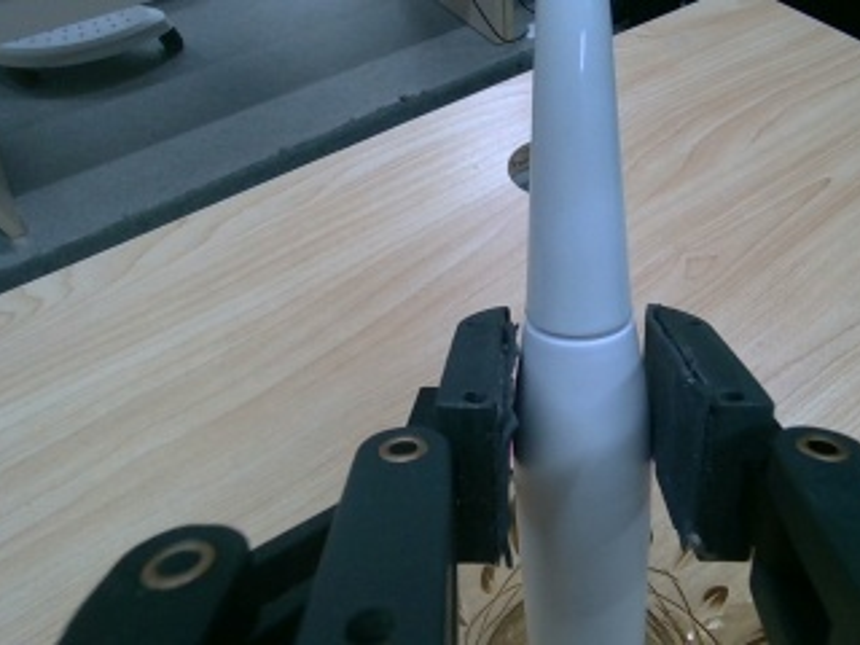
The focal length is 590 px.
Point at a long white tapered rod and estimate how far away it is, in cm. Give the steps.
Location: (584, 431)
Edge pixels: (525, 322), (632, 322)
Size in pixels = 632 - 525 = 107 px
Actual size ≈ 1.7 cm
Distance from the camera = focal length × actual size / size in pixels = 590 × 1.7 / 107 = 9.4 cm
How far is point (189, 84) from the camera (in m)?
1.432
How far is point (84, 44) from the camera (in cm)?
136.3
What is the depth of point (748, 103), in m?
0.352
